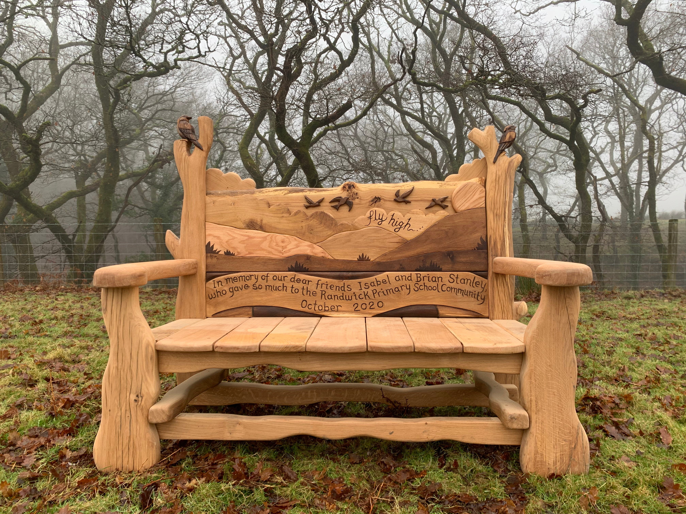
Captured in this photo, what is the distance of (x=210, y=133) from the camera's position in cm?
239

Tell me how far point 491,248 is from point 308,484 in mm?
1577

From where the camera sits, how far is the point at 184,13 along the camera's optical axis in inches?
269

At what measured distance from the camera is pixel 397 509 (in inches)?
58.7

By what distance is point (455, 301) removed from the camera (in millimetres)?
2246

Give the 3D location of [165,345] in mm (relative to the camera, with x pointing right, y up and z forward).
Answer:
(-786, -392, 1703)

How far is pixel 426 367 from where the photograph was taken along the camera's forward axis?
169cm

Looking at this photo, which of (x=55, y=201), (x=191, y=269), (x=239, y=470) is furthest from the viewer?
(x=55, y=201)

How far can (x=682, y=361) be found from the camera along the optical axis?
3.32 meters

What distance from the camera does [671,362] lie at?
129 inches

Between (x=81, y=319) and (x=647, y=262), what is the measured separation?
32.7 ft

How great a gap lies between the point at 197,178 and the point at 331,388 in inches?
59.8

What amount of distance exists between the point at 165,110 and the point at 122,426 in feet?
35.2

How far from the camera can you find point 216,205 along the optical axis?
93.7 inches

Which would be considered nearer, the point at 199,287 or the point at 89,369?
the point at 199,287

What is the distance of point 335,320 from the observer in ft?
7.01

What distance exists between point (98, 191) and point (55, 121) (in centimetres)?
178

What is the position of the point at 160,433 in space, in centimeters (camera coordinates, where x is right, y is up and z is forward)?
(-85, -82, 179)

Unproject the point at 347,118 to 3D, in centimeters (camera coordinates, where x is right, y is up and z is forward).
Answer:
(10, 313, 866)

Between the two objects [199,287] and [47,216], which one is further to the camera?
[47,216]

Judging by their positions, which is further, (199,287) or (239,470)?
(199,287)

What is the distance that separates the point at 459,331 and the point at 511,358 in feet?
0.85

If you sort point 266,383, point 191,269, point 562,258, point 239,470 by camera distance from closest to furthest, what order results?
point 239,470 < point 191,269 < point 266,383 < point 562,258
